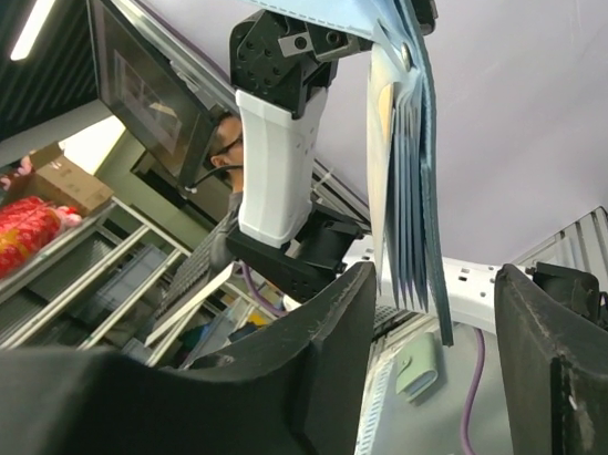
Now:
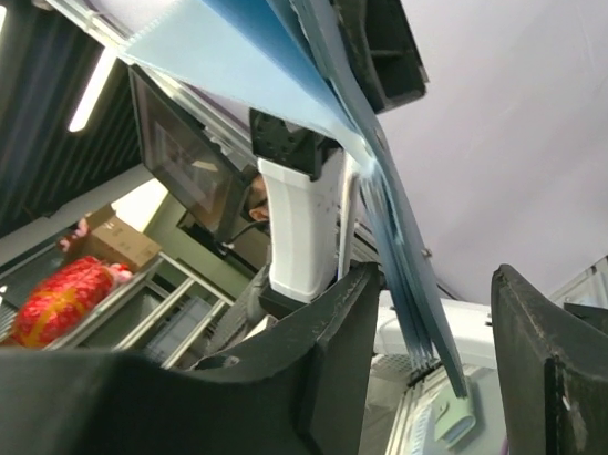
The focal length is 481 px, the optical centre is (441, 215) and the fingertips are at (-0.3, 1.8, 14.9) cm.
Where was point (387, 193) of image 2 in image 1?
[425, 111]
